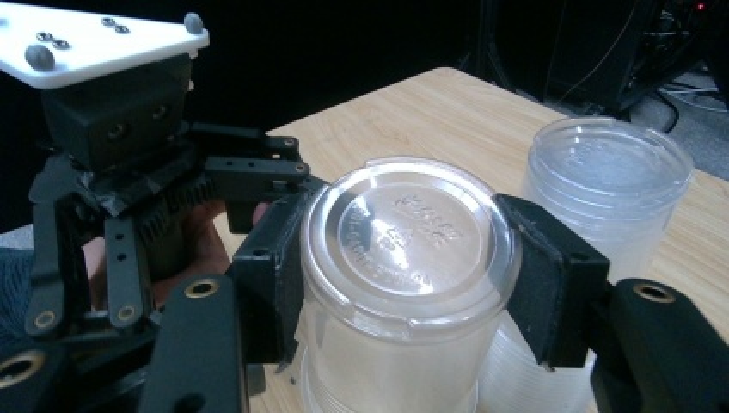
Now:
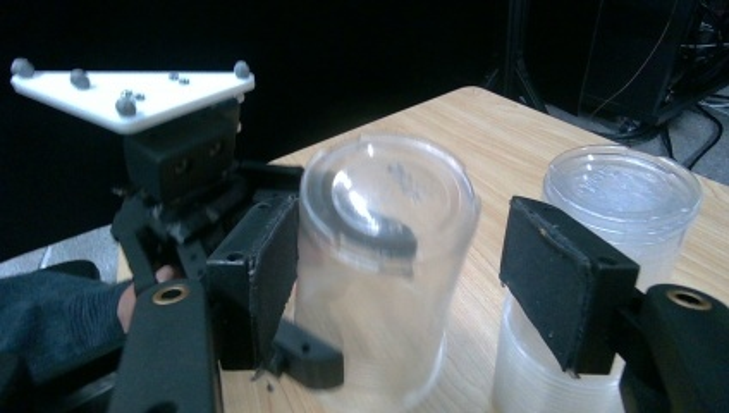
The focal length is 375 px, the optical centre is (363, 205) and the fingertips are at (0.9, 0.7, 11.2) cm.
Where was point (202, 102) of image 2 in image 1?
[143, 57]
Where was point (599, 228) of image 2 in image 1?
[587, 202]
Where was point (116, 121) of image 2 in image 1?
[28, 72]
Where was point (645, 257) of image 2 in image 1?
[634, 233]
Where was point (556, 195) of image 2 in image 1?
[543, 168]
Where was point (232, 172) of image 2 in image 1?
[181, 137]
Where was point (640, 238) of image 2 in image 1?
[629, 213]
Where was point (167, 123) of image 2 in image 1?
[99, 78]
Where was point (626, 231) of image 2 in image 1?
[615, 205]
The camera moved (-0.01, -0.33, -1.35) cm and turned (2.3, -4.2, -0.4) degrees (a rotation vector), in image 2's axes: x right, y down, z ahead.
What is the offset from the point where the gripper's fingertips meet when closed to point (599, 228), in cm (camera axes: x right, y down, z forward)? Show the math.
In image 1: (587, 202)
Lens distortion: small
Corrected for the turn = (587, 202) rotated by (-2.3, 4.2, 0.4) degrees = (626, 219)
Disparity in x = 626 - 599 = 27 px
Pixels from centre = 626 - 363 = 263 px
Depth = (focal length × move right - pixels from centre × move ahead) / disparity = (375 × (-0.01) - 263 × (-1.35)) / 27 = (-3.75 - (-355.05)) / 27 = 351.3 / 27 = 13.0 cm
Right of the camera = (x - centre x) × depth / focal length = (599 - 363) × 13.0 / 375 = 8.2 cm
Down from the camera = (y - centre y) × depth / focal length = (228 - 205) × 13.0 / 375 = 0.8 cm
Offset = (right, down, depth) - fingertips = (8.2, 0.8, 13.0) - (0.9, 0.7, 11.2) = (7.3, 0.1, 1.8) cm
Between the fingers? no
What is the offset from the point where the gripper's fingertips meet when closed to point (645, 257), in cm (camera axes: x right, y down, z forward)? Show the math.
In image 1: (634, 233)
Lens distortion: small
Corrected for the turn = (634, 233) rotated by (-2.3, 4.2, 0.4) degrees = (679, 252)
Disparity in x = 679 - 645 = 34 px
Pixels from centre = 679 - 363 = 316 px
Depth = (focal length × move right - pixels from centre × move ahead) / disparity = (375 × (-0.01) - 316 × (-1.35)) / 34 = (-3.75 - (-426.6)) / 34 = 422.85 / 34 = 12.4 cm
Right of the camera = (x - centre x) × depth / focal length = (645 - 363) × 12.4 / 375 = 9.3 cm
Down from the camera = (y - centre y) × depth / focal length = (257 - 205) × 12.4 / 375 = 1.7 cm
Offset = (right, down, depth) - fingertips = (9.3, 1.7, 12.4) - (0.9, 0.7, 11.2) = (8.4, 1.0, 1.2) cm
Between the fingers? no
